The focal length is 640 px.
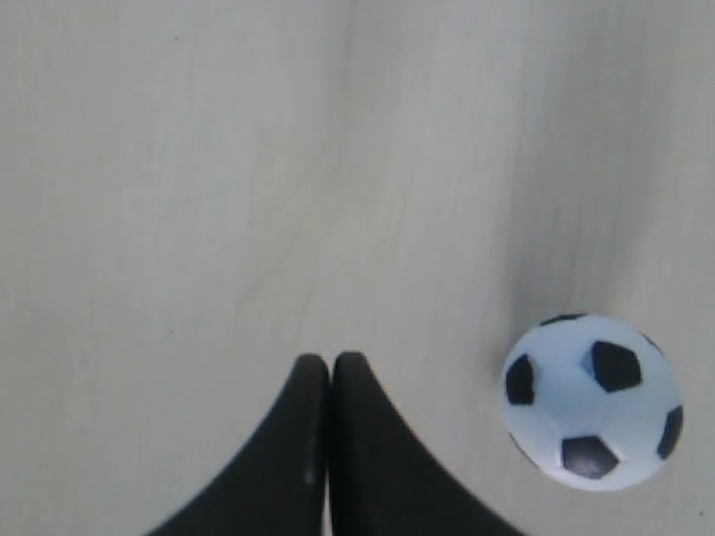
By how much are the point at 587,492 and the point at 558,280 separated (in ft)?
0.18

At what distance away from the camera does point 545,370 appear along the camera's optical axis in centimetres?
12.8

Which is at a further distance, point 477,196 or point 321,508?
point 477,196

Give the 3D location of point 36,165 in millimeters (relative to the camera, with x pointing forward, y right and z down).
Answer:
(127, -65, -21)

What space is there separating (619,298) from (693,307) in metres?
0.02

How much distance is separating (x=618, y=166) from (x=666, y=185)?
0.52 inches

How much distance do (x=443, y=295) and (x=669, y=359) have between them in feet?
0.20

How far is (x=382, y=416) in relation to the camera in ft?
0.31

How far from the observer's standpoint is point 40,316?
0.13 m

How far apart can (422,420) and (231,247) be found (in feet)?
0.20

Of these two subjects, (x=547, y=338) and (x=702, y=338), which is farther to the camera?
(x=702, y=338)

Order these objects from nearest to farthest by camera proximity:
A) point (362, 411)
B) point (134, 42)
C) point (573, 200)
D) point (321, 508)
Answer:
point (321, 508)
point (362, 411)
point (134, 42)
point (573, 200)

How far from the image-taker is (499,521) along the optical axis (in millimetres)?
70

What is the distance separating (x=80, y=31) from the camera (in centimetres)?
12.3

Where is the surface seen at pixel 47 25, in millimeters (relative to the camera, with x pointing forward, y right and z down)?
(122, -61, -48)

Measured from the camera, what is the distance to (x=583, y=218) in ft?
0.49

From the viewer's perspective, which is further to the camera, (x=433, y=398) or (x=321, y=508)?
(x=433, y=398)

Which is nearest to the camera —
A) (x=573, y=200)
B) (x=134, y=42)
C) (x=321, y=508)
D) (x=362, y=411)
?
(x=321, y=508)

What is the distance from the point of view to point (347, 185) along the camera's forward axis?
0.14 metres

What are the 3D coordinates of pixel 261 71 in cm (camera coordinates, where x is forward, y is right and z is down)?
(13.1, -2.0, -4.1)

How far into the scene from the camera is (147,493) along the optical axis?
145 millimetres

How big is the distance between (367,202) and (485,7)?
0.162 ft

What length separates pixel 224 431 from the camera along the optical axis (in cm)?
14.5
